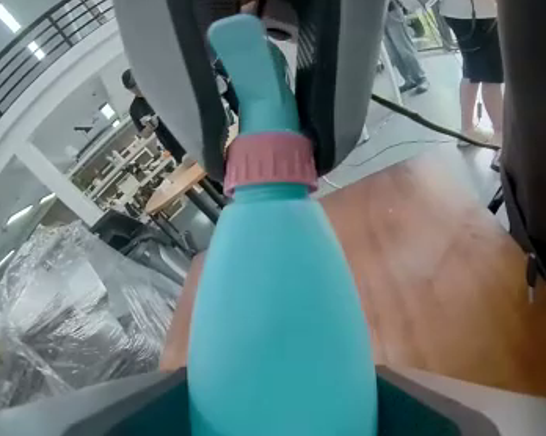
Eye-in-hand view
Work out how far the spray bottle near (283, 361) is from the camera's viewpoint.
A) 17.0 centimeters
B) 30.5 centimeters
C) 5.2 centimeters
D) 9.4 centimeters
C
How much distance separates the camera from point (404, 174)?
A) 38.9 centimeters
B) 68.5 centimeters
A
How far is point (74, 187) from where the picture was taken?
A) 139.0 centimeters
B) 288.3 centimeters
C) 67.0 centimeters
B
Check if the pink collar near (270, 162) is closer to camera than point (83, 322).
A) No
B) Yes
B
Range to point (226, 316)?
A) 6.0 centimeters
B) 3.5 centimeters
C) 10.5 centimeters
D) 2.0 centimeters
A
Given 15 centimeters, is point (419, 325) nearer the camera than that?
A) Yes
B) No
B
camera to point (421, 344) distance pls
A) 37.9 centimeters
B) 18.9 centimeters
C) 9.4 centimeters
B
